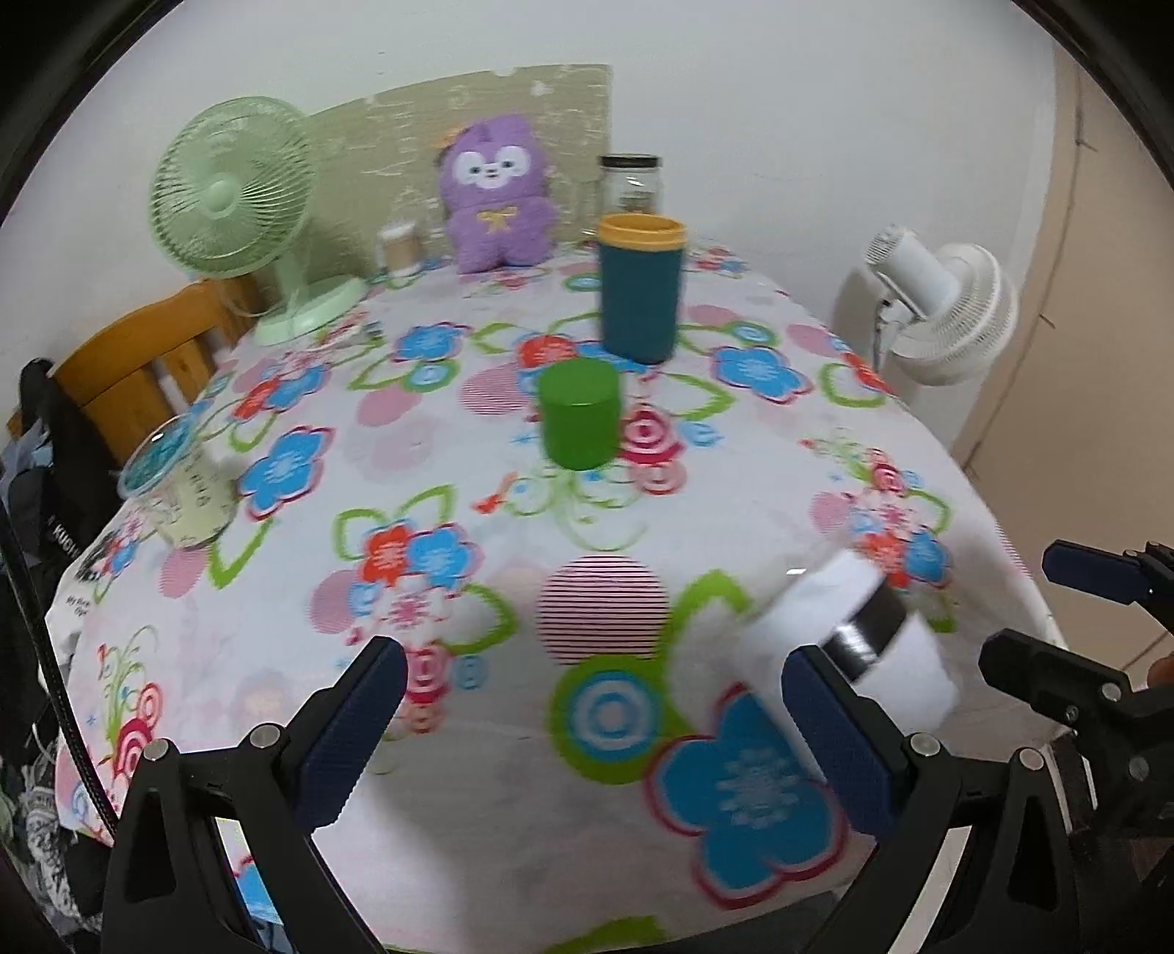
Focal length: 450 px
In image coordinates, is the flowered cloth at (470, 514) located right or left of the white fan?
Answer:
left
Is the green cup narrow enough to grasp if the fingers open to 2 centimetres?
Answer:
no
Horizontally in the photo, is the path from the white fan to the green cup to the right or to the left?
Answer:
left
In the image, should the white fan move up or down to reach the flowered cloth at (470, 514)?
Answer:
down
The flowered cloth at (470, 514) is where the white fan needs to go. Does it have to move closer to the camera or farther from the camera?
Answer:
closer
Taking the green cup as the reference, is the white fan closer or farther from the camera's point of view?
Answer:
farther
